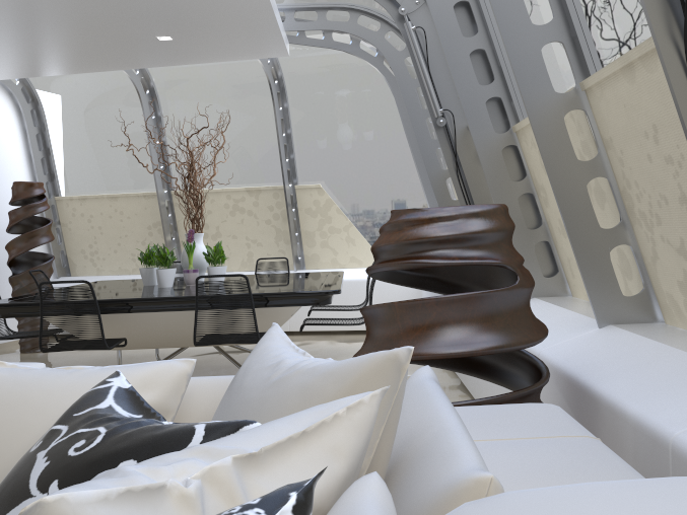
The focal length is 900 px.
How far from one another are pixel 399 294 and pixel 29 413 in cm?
831

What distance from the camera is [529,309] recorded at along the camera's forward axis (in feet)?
9.75

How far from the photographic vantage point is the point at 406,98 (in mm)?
8256

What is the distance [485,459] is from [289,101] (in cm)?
867

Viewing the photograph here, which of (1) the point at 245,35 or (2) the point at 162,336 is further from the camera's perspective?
(1) the point at 245,35

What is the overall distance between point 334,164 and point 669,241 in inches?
285

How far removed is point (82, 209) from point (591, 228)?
28.2ft

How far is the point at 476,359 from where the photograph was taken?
3.35m

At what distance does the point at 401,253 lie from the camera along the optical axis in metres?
2.90

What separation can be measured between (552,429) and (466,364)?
4.17 feet

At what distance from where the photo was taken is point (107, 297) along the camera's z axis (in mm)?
6424

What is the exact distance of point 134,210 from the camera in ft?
36.0

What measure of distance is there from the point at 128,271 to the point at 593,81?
869 cm

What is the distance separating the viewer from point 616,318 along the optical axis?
3688 millimetres

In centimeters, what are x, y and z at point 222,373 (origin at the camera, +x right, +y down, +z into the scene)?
(-102, 98, 769)

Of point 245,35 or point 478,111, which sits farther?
point 245,35

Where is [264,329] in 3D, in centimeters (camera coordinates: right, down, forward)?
(-59, 54, 681)

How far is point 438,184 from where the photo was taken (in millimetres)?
8277

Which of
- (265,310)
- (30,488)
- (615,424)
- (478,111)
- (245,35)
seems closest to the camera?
(30,488)

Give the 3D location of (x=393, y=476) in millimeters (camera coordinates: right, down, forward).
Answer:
(80, 350, 1448)

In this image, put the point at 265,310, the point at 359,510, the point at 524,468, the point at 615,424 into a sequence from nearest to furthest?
the point at 359,510 < the point at 524,468 < the point at 615,424 < the point at 265,310

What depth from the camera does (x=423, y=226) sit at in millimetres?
2876

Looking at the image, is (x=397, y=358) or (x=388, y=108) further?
(x=388, y=108)
